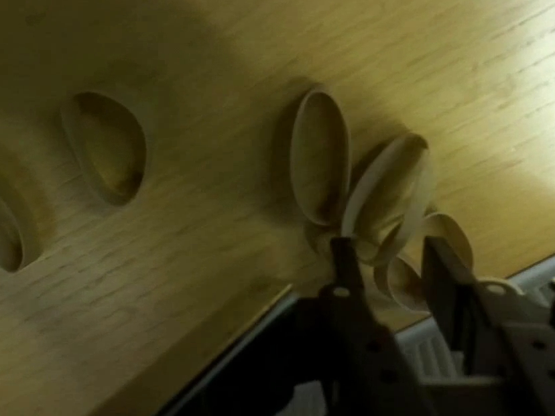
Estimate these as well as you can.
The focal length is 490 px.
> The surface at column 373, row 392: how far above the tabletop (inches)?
Its height is 5.2 in.
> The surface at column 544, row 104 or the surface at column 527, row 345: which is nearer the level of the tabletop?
It's the surface at column 544, row 104.
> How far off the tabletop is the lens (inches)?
It's 7.7 in up.
